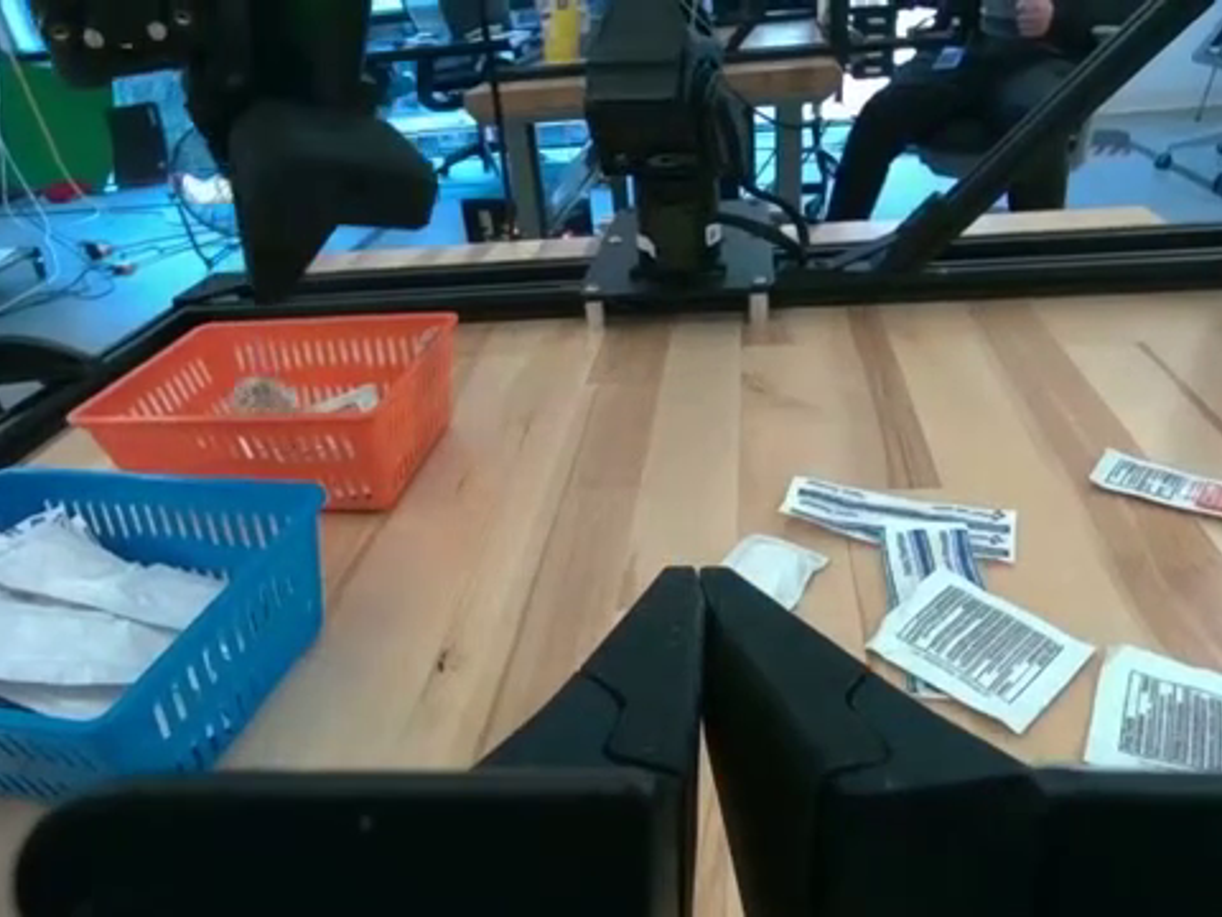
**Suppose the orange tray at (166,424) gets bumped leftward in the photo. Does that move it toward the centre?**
no

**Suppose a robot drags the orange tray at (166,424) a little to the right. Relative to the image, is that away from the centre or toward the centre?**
toward the centre

